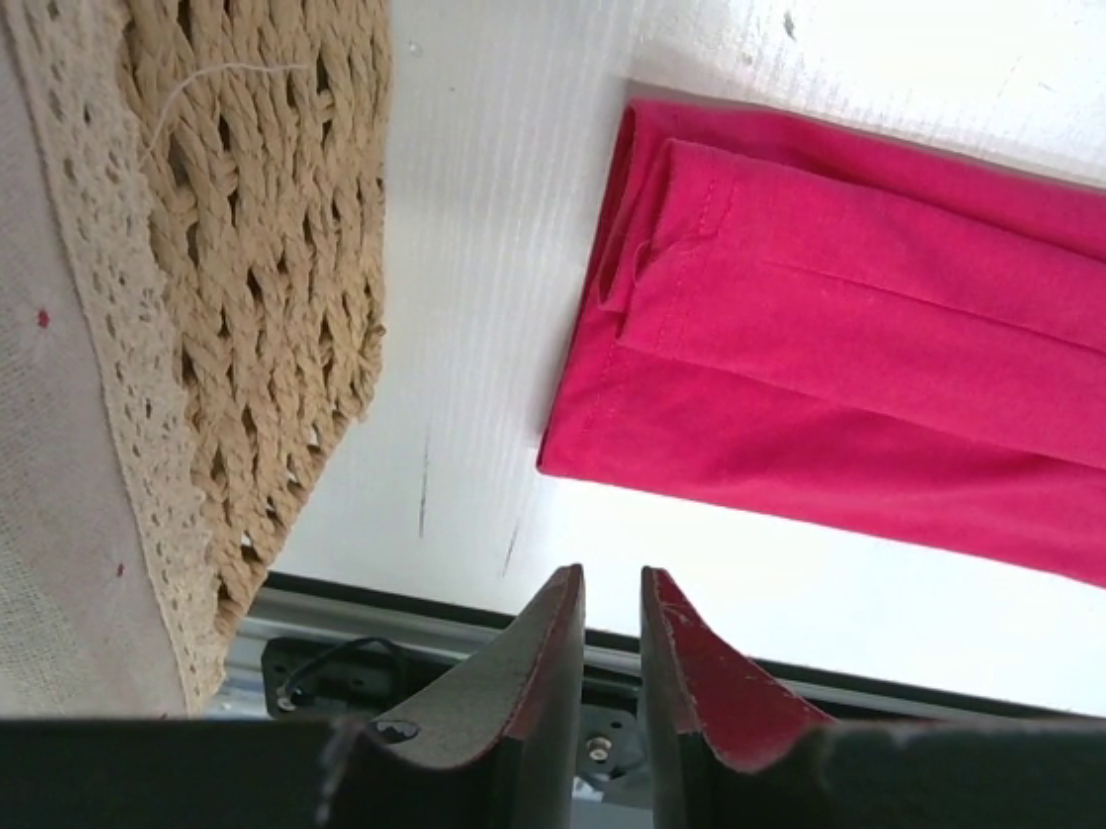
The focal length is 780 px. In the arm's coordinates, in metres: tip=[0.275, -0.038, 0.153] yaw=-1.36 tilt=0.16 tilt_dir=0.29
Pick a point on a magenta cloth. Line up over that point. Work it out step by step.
Magenta cloth: pixel (843, 327)
Spot straight below the gripper: (618, 282)
Offset right in the picture: about 0.072 m
Offset up in the picture: about -0.015 m
Picture right, in the arm's axes = (cos(yaw), sin(yaw)) = (cos(-1.36), sin(-1.36)) = (0.209, -0.978)
Picture up, in the arm's axes = (-sin(yaw), cos(yaw)) = (0.978, 0.209)
Move = offset right * picture right + offset up * picture up = 0.072 * (0.209, -0.978) + (-0.015) * (0.978, 0.209) = (0.000, -0.074) m
Target = tip + move = (0.275, -0.038) + (0.000, -0.074) = (0.275, -0.112) m
Length of the move = sqrt(0.000^2 + (-0.074)^2) = 0.074 m
Already lined up (within 0.02 m)? 0.074 >= 0.02, so no
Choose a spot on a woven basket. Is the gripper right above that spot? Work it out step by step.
Woven basket: pixel (264, 159)
Spot straight below the gripper: (618, 282)
Offset right in the picture: about -0.071 m
Offset up in the picture: about 0.059 m
Picture right, in the arm's axes = (cos(yaw), sin(yaw)) = (cos(-1.36), sin(-1.36)) = (0.209, -0.978)
Picture up, in the arm's axes = (-sin(yaw), cos(yaw)) = (0.978, 0.209)
Move = offset right * picture right + offset up * picture up = -0.071 * (0.209, -0.978) + 0.059 * (0.978, 0.209) = (0.043, 0.082) m
Target = tip + move = (0.275, -0.038) + (0.043, 0.082) = (0.318, 0.044) m
Length of the move = sqrt(0.043^2 + 0.082^2) = 0.093 m
Lined up (within 0.02 m)? 0.093 >= 0.02, so no
